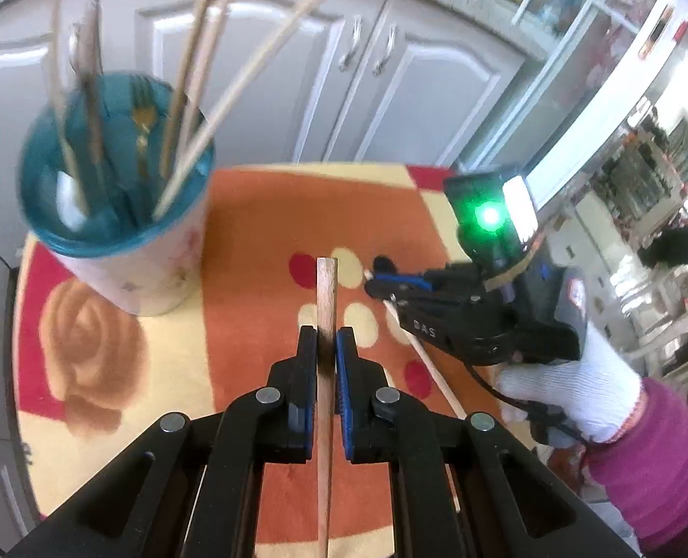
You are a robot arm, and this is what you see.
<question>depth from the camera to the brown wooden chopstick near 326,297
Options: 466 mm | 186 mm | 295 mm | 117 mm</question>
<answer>117 mm</answer>
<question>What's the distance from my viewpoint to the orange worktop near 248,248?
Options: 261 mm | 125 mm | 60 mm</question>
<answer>261 mm</answer>
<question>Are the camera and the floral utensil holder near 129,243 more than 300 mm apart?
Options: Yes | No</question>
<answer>No</answer>
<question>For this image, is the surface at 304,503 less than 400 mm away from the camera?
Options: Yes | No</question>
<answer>Yes</answer>
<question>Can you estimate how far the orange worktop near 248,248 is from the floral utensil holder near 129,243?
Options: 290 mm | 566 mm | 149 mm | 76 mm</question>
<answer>149 mm</answer>
